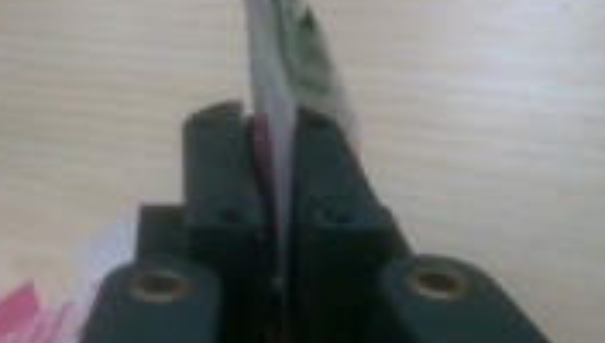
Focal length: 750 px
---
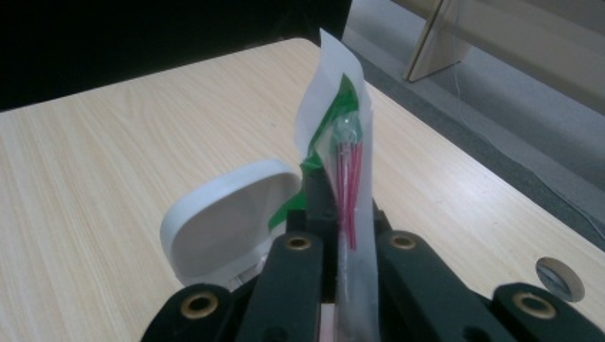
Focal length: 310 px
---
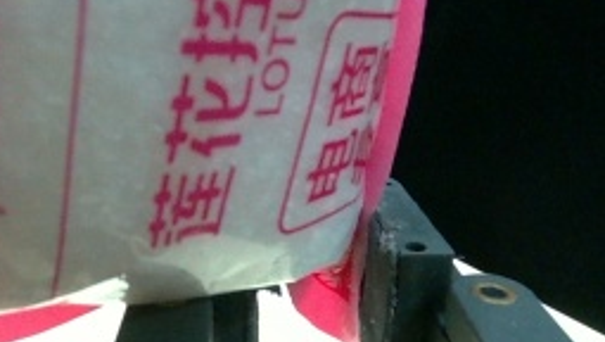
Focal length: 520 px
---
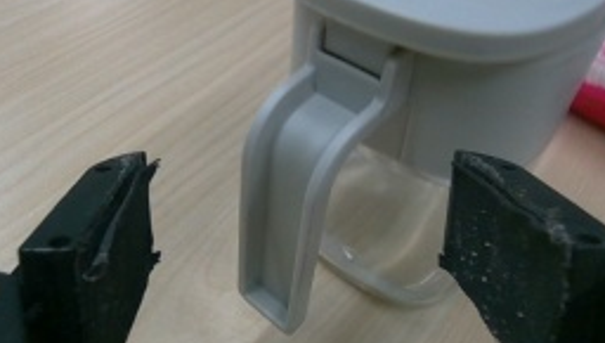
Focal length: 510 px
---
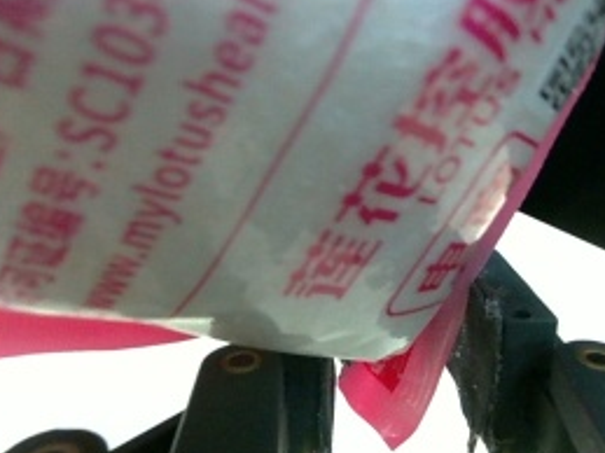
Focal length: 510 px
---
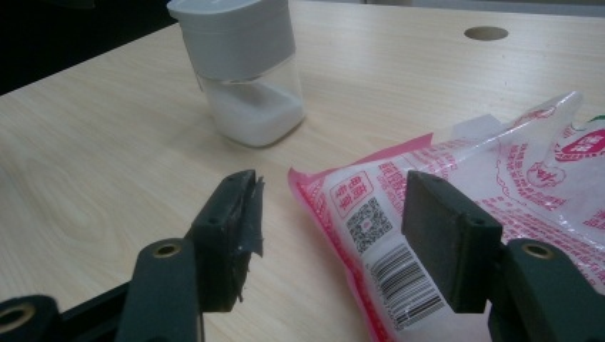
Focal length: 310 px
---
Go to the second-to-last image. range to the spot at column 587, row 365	6.6 centimetres.
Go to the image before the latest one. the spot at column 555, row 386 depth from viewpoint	6.6 centimetres.
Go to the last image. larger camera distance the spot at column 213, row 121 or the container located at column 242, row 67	The spot at column 213, row 121.
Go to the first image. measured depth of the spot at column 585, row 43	28.9 centimetres.
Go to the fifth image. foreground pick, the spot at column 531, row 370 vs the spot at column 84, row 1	The spot at column 84, row 1.
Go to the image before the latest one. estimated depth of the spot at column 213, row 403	6.3 centimetres.
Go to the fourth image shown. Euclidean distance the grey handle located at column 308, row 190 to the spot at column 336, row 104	2.0 centimetres.
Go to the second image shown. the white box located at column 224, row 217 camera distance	14.3 centimetres.
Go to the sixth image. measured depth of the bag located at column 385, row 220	14.1 centimetres.
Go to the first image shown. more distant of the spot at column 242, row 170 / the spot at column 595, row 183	The spot at column 595, row 183.
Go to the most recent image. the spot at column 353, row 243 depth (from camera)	15.2 centimetres.
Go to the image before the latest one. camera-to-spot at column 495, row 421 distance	7.5 centimetres.
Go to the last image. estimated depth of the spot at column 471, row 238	6.8 centimetres.
